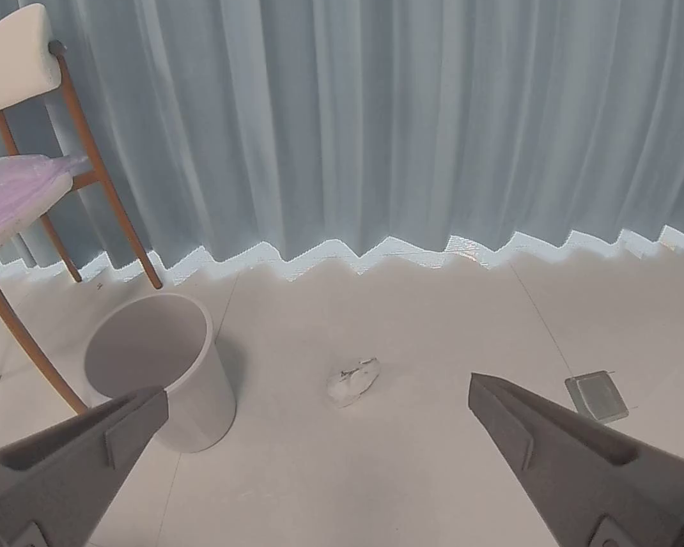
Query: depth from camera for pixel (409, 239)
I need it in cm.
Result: 99.3 centimetres
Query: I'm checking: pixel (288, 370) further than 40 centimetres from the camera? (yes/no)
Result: Yes
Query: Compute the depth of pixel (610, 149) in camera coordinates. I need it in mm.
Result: 760 millimetres
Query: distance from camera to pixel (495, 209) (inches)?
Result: 35.3 inches
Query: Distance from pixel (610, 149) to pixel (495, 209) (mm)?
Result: 393 millimetres
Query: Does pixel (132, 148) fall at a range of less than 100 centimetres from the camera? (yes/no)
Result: Yes
